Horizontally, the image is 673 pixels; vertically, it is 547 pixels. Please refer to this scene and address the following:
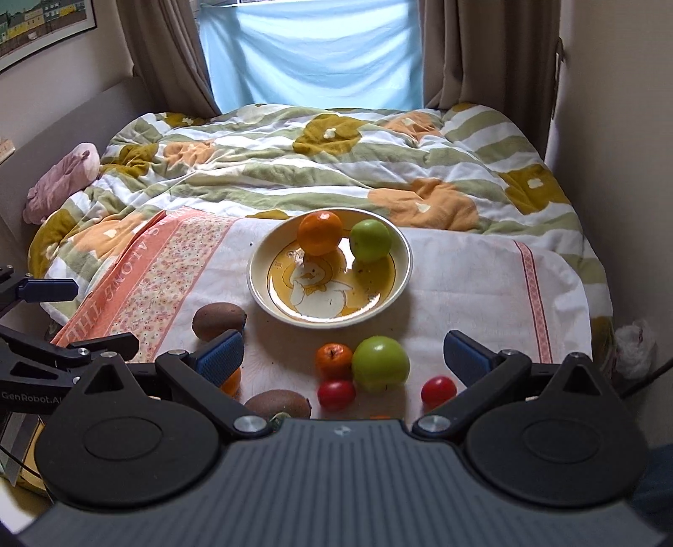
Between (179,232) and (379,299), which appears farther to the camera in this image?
(179,232)

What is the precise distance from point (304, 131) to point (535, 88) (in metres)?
1.018

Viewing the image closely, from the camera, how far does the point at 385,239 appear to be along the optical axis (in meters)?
0.376

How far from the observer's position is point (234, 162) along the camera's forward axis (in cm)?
103.3

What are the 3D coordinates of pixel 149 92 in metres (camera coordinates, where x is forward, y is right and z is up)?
(1.360, -1.086, 0.948)

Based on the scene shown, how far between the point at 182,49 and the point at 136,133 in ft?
1.658

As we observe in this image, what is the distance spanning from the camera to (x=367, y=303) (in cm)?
35.7

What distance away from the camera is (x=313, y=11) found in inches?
45.74

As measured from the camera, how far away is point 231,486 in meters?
0.039

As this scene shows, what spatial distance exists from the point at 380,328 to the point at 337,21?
1478 mm

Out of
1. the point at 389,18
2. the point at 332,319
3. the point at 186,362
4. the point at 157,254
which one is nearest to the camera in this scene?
the point at 186,362

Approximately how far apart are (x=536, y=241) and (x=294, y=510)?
72.9 cm

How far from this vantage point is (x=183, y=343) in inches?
13.38

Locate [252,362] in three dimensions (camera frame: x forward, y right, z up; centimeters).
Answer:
(31.9, -9.6, -11.3)

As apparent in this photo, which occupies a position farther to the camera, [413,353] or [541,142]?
[541,142]

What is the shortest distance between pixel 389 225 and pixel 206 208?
678mm

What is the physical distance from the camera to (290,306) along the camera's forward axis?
362 millimetres

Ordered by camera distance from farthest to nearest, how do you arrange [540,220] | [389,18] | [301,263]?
[389,18] > [540,220] > [301,263]

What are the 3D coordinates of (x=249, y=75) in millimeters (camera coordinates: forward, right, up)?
(1443, -494, 992)

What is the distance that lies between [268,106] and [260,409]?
1.326 meters

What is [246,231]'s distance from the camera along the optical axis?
1.573ft

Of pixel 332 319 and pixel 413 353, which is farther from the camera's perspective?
pixel 332 319

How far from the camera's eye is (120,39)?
3.596ft
